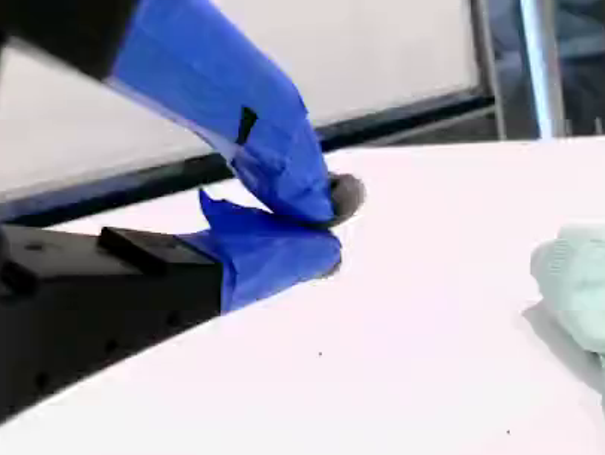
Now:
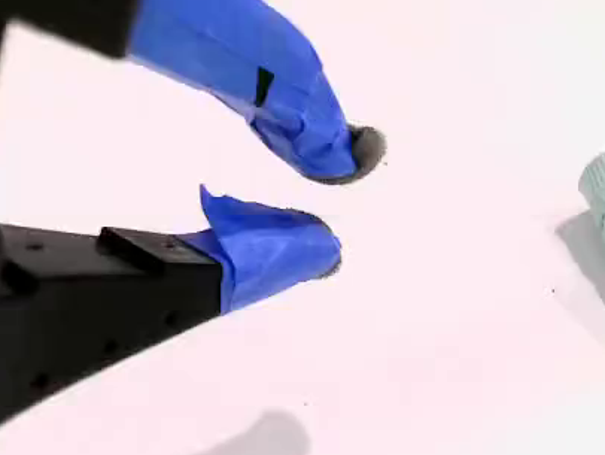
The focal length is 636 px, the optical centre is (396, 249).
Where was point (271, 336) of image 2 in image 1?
out of view
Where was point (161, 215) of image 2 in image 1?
[113, 422]
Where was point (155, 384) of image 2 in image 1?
out of view
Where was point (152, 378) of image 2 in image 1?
out of view
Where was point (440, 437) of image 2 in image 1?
out of view
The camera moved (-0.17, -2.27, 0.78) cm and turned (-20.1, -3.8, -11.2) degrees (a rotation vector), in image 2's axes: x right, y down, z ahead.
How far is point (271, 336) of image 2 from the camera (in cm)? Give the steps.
Same point in image 1: out of view, so can't triangulate
Estimated depth: about 18.0 cm
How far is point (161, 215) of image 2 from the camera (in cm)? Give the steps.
Same point in image 1: (113, 422)
Lens distortion: too large to triangulate
Estimated depth: about 24.7 cm
